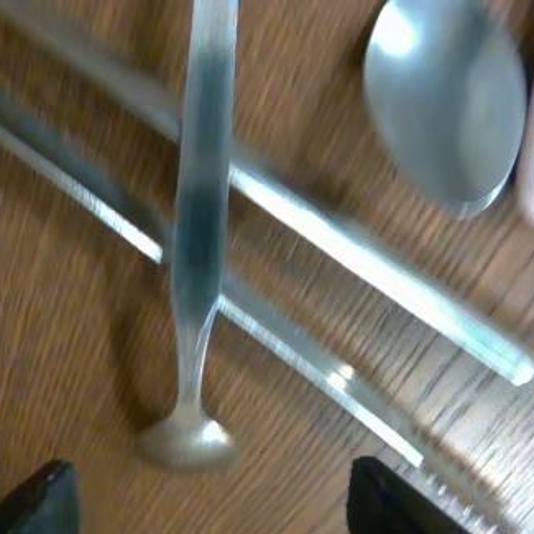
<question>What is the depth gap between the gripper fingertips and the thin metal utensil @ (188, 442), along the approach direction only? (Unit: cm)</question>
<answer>5.0cm</answer>
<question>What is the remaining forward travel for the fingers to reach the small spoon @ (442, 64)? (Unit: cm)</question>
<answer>4.3cm</answer>
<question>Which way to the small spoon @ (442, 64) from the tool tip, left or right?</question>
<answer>Right</answer>
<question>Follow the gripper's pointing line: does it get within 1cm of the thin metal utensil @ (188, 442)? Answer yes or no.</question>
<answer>No</answer>
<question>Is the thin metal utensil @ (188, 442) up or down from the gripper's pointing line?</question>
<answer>Down</answer>
